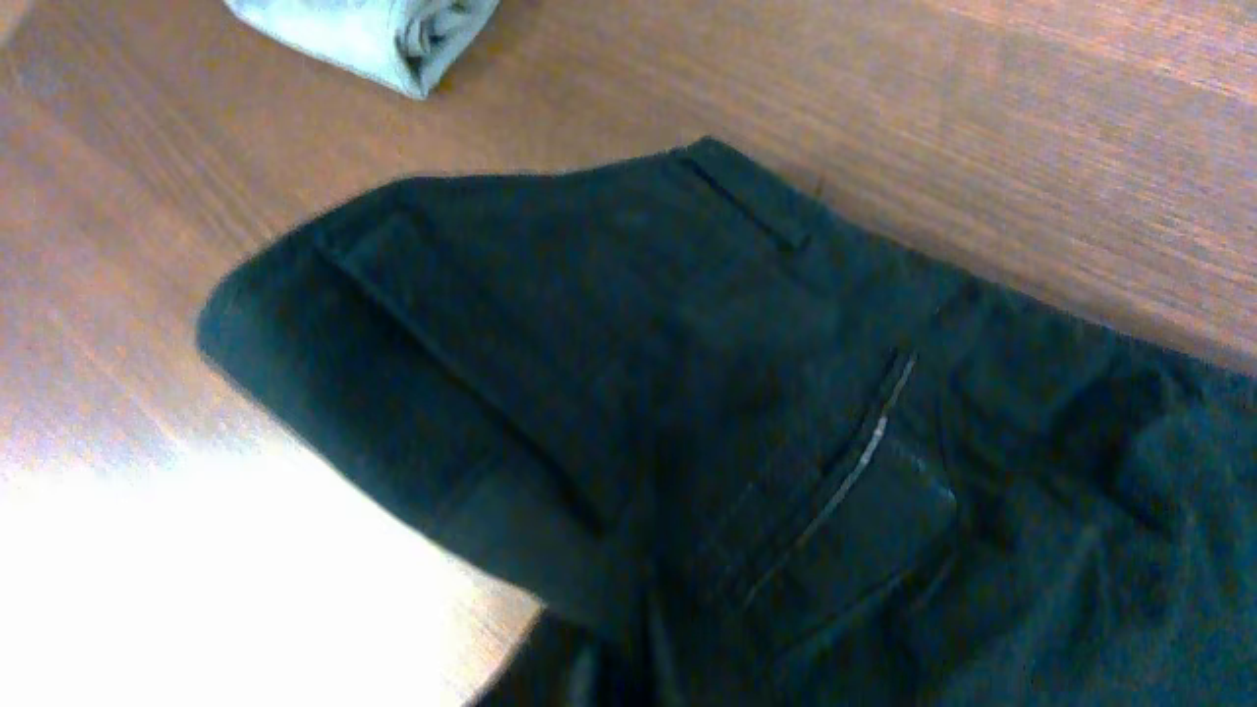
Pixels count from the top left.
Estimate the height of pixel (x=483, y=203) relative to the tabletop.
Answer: Roughly 0.0 cm
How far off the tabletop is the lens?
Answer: Roughly 27.4 cm
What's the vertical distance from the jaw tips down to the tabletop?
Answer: Roughly 17.7 cm
